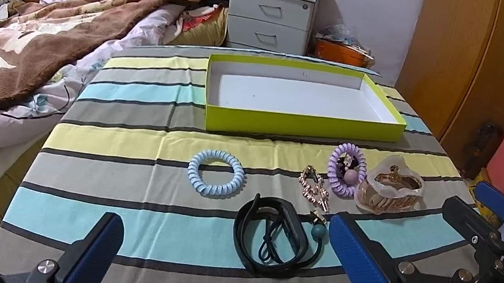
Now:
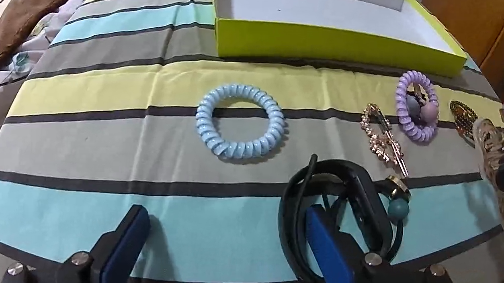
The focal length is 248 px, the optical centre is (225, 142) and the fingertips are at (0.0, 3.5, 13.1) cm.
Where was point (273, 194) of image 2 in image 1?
[232, 217]
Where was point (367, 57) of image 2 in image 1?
[316, 132]
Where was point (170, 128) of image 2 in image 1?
[171, 174]
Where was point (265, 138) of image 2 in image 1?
[230, 184]
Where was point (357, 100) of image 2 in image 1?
[300, 163]
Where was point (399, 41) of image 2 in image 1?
[343, 119]
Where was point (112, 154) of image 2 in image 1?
[131, 185]
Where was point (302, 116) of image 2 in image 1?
[257, 173]
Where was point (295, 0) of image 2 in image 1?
[269, 86]
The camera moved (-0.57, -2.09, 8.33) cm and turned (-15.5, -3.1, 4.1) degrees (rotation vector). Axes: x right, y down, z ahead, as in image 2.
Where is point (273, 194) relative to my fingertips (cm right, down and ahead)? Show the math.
In image 1: (232, 217)
Lens distortion: small
Without the rotation = (232, 217) rotated by (15.5, 3.1, -4.1) degrees = (248, 147)
Parallax in y = 147 − 194 = -47 px
Pixels from centre = 147 − 142 = 5 px
Depth = (focal length × move down − pixels from centre × move ahead) ÷ parallax = (248 × (-2.09) − 5 × 8.33) ÷ (-47) = (-518.32 − 41.65) ÷ (-47) = -559.97 ÷ (-47) = 11.9 cm
Right of the camera = (x − centre x) × depth ÷ focal length = (273 − 225) × 11.9 ÷ 248 = 2.3 cm
Down from the camera = (y − centre y) × depth ÷ focal length = (194 − 142) × 11.9 ÷ 248 = 2.5 cm
From the fingertips = (right, down, depth) − fingertips = (2.3, 2.5, 11.9) − (0.0, 3.5, 13.1) = (2.3, -1.0, -1.2) cm
If I closed now, would that point be between the fingertips? maybe
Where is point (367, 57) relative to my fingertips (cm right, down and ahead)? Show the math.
In image 1: (316, 132)
Lens distortion: too large to triangulate
Depth ≈ 17.6 cm
Right of the camera ≈ 12.1 cm
Down from the camera ≈ -7.2 cm
From the fingertips = (right, down, depth) − fingertips = (12.1, -7.2, 17.6) − (0.0, 3.5, 13.1) = (12.1, -10.7, 4.5) cm
If I closed now, would that point be between the fingertips? no
